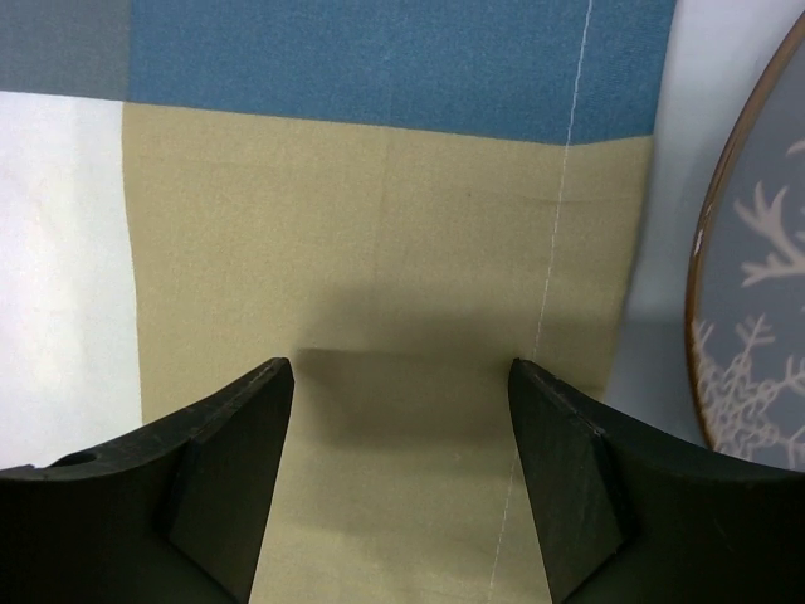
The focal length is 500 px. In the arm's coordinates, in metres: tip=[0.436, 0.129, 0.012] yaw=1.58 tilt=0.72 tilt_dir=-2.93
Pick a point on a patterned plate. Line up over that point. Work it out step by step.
Patterned plate: pixel (745, 321)
Where the gripper would land: (400, 366)
Offset right in the image ~ 0.089 m
Offset up in the image ~ 0.018 m
Image right, in the arm's axes = (cos(yaw), sin(yaw)) = (cos(1.58), sin(1.58)) = (-0.009, 1.000)
Image up, in the arm's axes = (-sin(yaw), cos(yaw)) = (-1.000, -0.009)
Move = offset right * image right + offset up * image up = 0.089 * (-0.009, 1.000) + 0.018 * (-1.000, -0.009) = (-0.019, 0.089) m
Target = tip + move = (0.436, 0.129) + (-0.019, 0.089) = (0.417, 0.218) m
Distance to move = sqrt((-0.019)**2 + 0.089**2) = 0.091 m
Already lined up (within 0.02 m)? 0.091 >= 0.02, so no
